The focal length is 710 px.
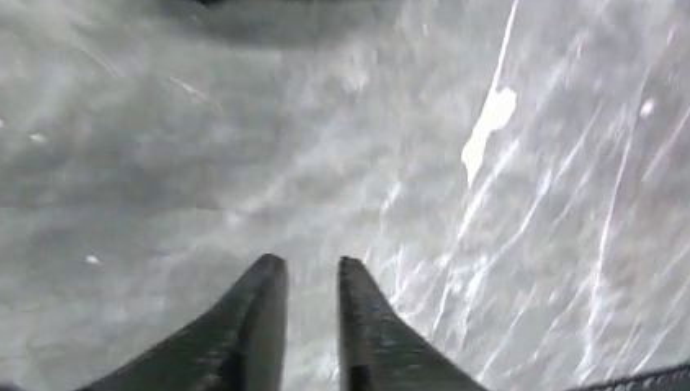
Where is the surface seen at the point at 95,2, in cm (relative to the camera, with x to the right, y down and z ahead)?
(-5.7, -4.4, 16.1)

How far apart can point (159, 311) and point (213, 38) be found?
7.9 cm

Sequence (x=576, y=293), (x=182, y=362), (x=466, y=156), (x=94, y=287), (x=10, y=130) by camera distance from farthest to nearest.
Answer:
(x=576, y=293) → (x=466, y=156) → (x=94, y=287) → (x=10, y=130) → (x=182, y=362)

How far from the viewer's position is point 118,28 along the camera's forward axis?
166 millimetres

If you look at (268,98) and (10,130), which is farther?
(268,98)

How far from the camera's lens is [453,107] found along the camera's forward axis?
8.96 inches

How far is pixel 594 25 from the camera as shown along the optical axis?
0.247 meters

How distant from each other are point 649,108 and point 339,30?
149mm

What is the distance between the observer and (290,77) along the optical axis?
0.194 metres

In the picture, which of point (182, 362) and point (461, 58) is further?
point (461, 58)

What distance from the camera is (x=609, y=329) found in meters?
0.326

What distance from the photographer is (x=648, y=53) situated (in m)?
0.267

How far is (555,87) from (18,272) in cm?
18.1

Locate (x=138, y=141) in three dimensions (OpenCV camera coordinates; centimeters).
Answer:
(-5.3, -1.4, 17.9)

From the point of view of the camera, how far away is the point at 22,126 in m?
0.163

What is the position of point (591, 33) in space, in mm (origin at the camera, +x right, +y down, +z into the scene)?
(86, -57, 248)

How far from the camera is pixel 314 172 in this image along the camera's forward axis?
8.26 inches

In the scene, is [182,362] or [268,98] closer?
[182,362]

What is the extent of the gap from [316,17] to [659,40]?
0.488ft

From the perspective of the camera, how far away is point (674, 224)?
12.62 inches

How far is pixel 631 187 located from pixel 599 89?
0.055 metres

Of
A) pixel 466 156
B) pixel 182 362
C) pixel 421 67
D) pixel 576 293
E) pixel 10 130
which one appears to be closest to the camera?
pixel 182 362

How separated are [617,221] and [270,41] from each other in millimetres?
181
